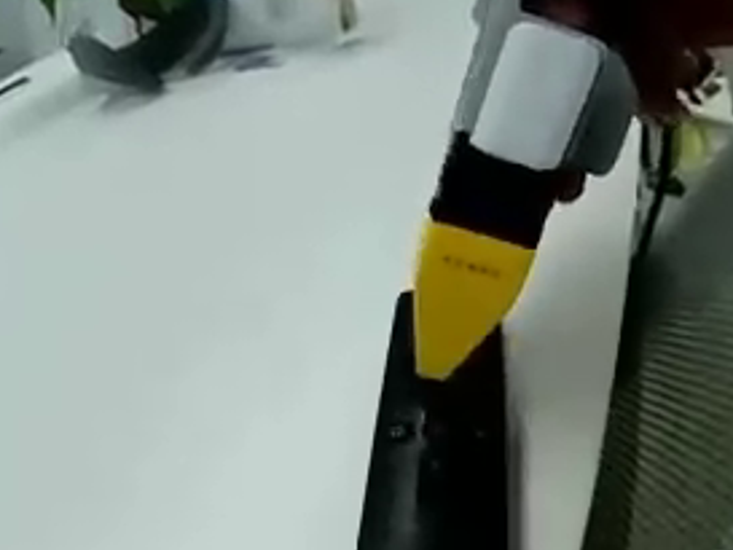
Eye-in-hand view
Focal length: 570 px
Estimate how far from the lens the white bench at (22, 497) is. [millimetres]
156 mm from the camera.
Of pixel (538, 317) and pixel (304, 540), which lies nearer to the camera?
It's pixel (304, 540).
Tell me: pixel (226, 336) or pixel (84, 253), which is nearer the camera?
It looks like pixel (226, 336) is nearer.
Along the viewing direction, how far away is pixel (14, 240) in millimetres?
It's 311 mm away.
ok so pixel (726, 505) and pixel (347, 288), which one is further away from the camera in this shot
Pixel (347, 288) is farther.
